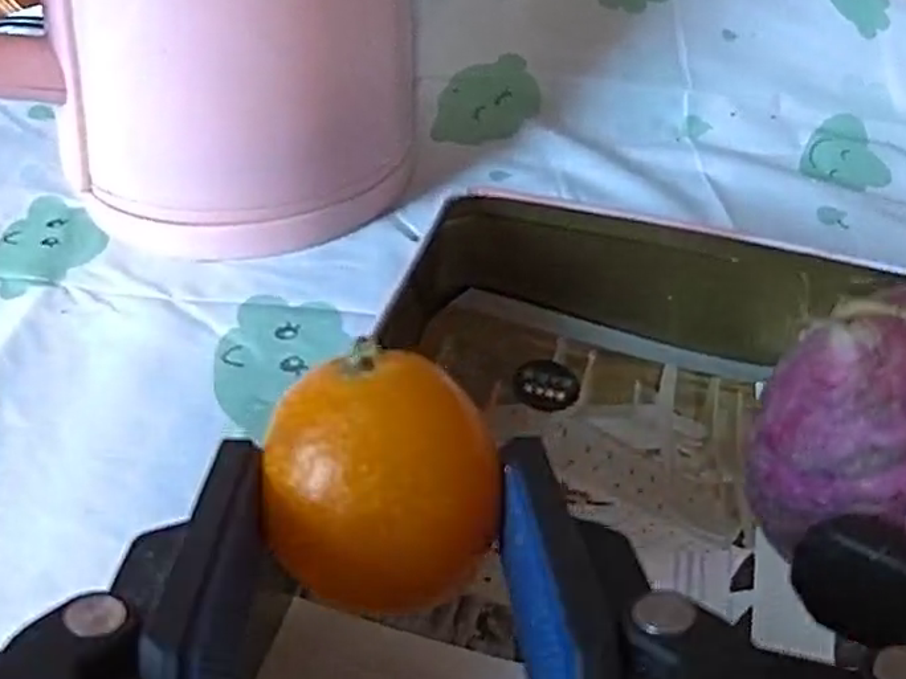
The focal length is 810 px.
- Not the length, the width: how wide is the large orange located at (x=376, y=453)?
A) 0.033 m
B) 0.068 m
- A
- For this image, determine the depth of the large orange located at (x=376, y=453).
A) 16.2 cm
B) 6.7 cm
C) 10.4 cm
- C
